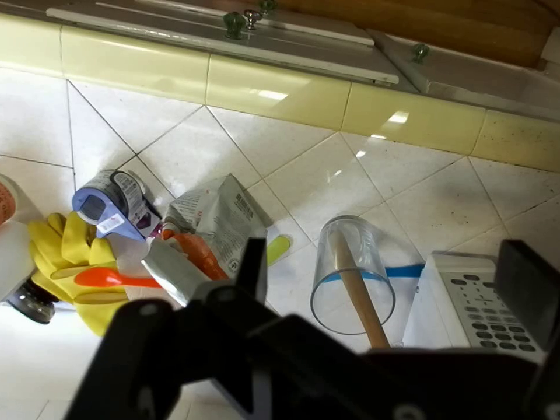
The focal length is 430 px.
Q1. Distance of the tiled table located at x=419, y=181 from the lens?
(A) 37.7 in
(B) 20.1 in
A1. (B) 20.1 in

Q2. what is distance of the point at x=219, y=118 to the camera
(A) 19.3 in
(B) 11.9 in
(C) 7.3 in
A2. (A) 19.3 in

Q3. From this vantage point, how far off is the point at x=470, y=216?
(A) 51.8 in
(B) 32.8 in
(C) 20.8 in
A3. (C) 20.8 in

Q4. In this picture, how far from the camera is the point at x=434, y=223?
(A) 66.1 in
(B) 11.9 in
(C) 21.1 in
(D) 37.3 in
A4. (C) 21.1 in

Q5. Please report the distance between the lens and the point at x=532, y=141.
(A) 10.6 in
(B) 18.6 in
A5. (B) 18.6 in

